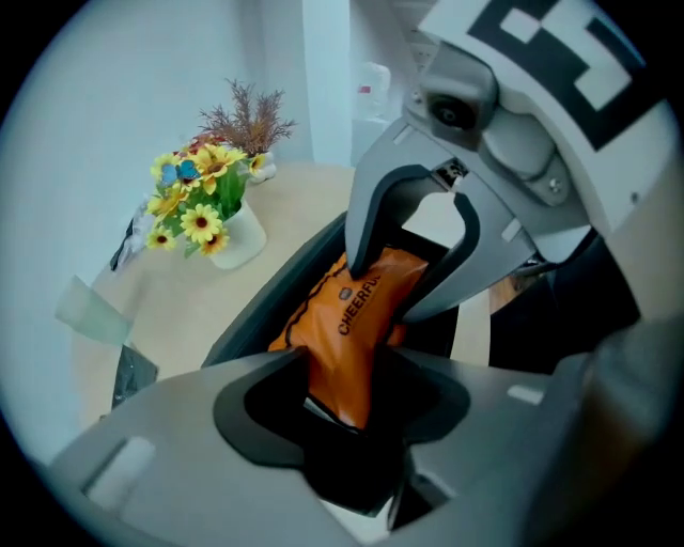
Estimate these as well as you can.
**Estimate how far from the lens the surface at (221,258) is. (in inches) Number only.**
8

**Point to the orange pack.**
(358,319)

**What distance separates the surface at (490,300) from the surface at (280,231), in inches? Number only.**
15

